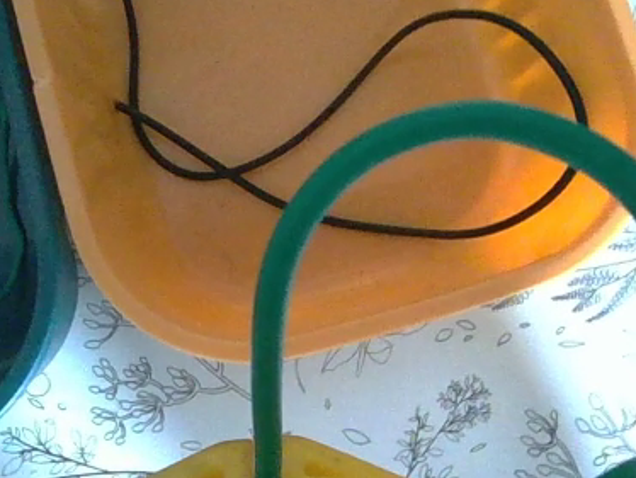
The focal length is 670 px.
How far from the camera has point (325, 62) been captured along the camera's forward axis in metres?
0.245

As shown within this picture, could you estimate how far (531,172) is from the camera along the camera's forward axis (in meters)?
0.238

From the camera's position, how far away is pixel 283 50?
0.801 ft

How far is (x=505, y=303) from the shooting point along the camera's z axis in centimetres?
24.5

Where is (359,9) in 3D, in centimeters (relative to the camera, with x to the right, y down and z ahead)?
(1.5, -8.6, 24.8)

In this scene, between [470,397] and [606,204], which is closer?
[606,204]

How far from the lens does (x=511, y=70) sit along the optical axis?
242 millimetres

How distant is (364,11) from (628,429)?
176mm

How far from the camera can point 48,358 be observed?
18.1 cm

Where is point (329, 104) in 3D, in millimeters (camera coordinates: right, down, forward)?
(4, -49, 243)

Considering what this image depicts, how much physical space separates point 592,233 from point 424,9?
0.112 m

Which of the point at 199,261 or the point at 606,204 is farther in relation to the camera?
the point at 199,261

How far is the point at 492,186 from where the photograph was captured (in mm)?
244

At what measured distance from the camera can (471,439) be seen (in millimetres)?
238

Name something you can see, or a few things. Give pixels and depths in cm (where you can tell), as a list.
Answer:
- black cable (133,39)
- orange tray (216,308)
- teal tray (45,291): 16.8 cm
- green cable (470,119)

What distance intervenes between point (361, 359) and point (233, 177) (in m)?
0.078

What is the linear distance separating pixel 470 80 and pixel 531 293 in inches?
3.15
